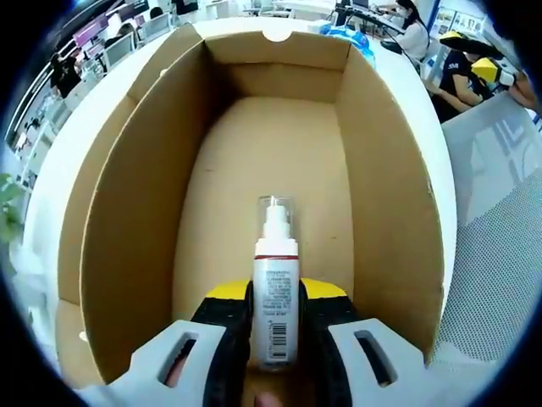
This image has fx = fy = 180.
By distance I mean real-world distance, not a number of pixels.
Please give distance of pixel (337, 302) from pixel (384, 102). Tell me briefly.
approx 12.2 cm
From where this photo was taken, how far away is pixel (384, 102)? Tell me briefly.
Pixel (384, 102) sits about 8.7 cm away.
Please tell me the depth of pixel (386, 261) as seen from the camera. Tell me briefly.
About 8.7 cm.
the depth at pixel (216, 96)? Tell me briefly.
Close to 18.0 cm.
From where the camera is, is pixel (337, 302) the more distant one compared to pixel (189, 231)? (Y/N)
N.
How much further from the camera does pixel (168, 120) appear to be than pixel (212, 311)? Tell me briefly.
Something like 4.1 cm.
